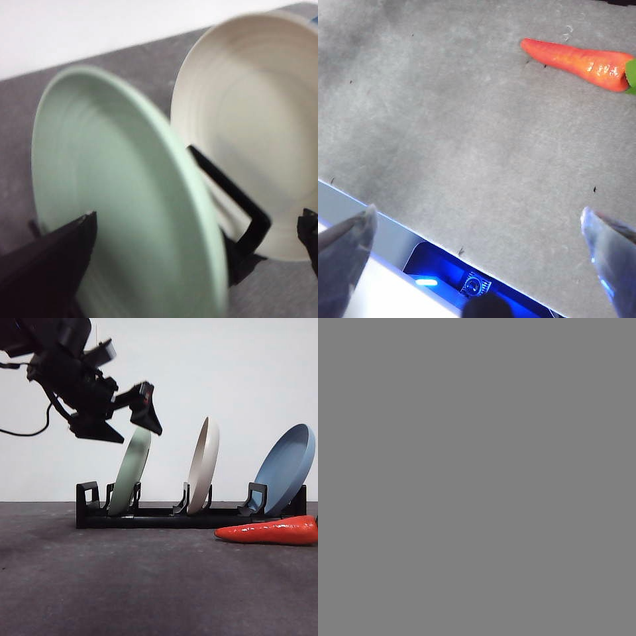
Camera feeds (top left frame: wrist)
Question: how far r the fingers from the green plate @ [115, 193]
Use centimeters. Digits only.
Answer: 9.7

